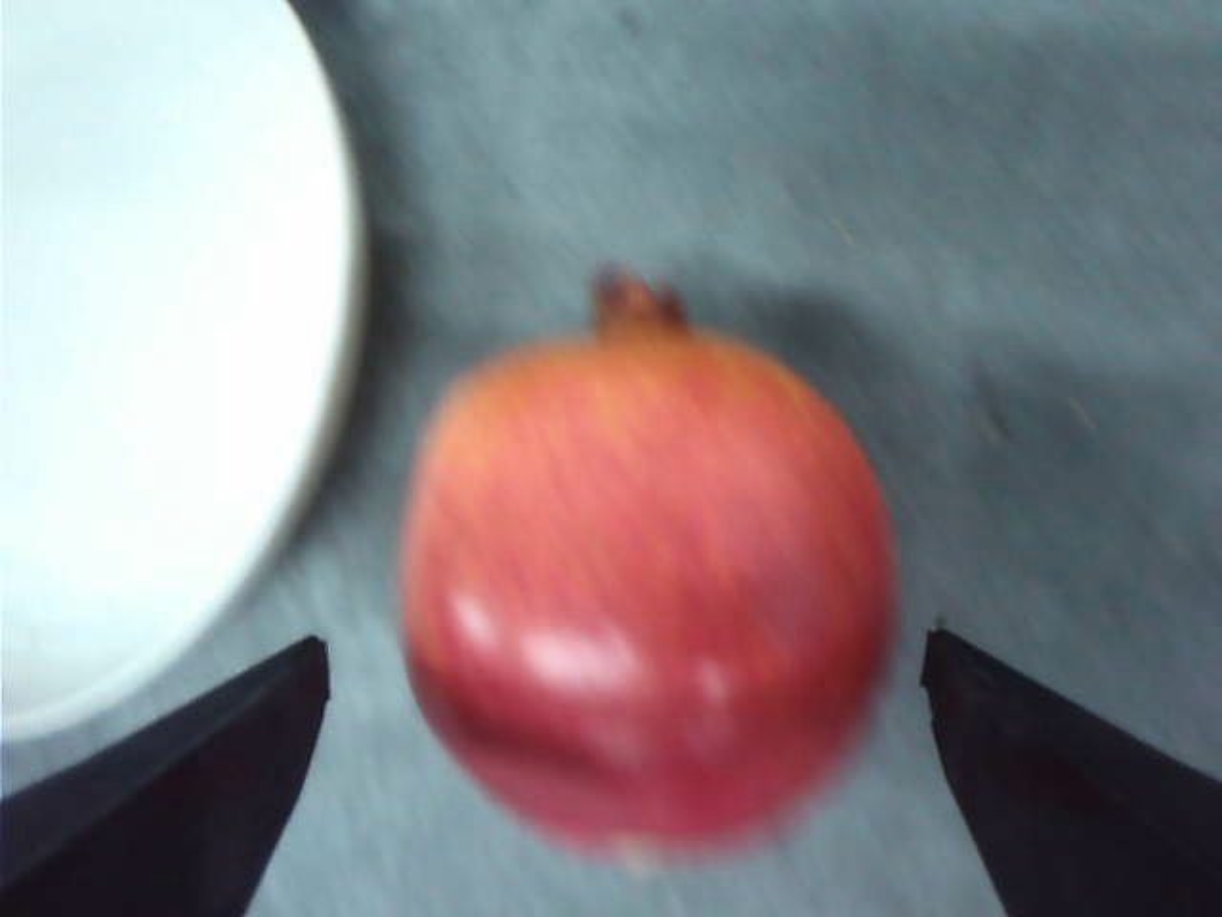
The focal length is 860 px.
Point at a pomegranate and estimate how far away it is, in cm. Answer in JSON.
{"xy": [646, 558], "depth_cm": 11.0}
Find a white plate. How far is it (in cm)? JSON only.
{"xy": [180, 199], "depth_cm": 22.3}
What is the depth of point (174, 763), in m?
0.087
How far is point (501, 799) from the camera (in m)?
0.129
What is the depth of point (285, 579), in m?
0.205
